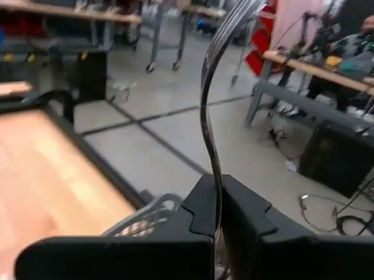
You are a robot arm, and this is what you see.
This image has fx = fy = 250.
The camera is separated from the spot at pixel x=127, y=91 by 3.03 meters.
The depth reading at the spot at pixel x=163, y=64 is 4.25 meters.
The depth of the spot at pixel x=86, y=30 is 3.07 meters.
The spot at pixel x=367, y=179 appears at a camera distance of 2.29 meters.
